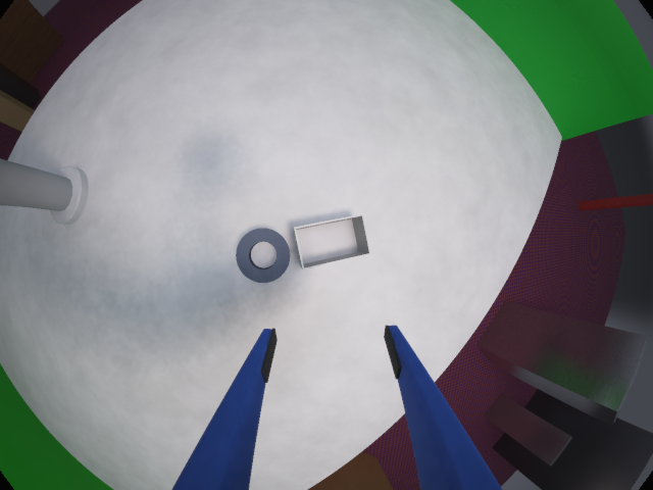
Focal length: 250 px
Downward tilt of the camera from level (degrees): 80
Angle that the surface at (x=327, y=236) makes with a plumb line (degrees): 90
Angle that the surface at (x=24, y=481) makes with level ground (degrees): 90
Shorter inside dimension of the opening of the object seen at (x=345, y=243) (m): 0.042
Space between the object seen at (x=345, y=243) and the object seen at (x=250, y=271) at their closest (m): 0.009
